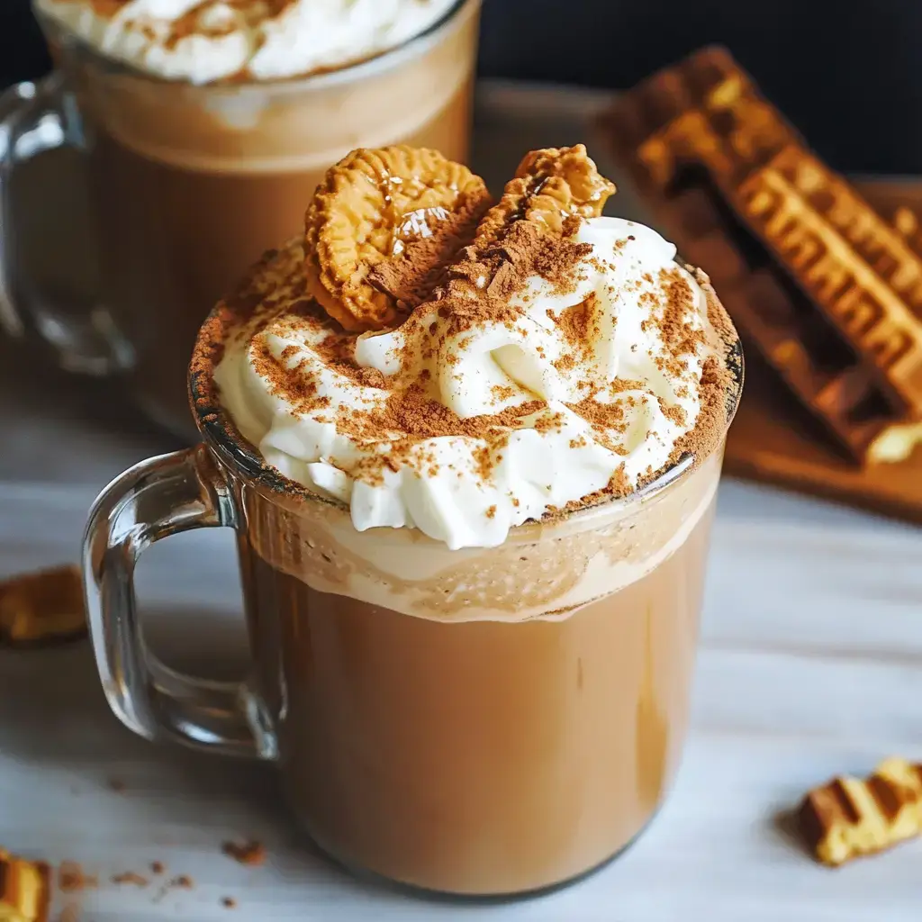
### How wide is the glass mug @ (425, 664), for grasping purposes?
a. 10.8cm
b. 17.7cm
a

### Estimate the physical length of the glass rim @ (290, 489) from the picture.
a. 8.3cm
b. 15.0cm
a

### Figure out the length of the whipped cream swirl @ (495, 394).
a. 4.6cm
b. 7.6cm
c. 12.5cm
b

